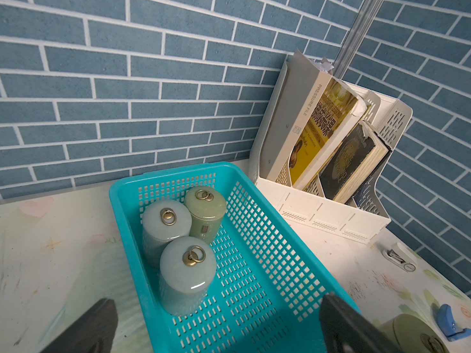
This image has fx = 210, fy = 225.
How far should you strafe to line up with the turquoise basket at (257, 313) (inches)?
That's 2.7 in right.

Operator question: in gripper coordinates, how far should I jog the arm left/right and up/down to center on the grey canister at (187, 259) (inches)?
Move 1.7 in left and 5.6 in down.

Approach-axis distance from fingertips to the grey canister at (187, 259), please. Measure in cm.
15.7 cm in the pointing direction.

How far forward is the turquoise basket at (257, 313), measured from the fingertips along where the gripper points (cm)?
Around 16.8 cm forward.

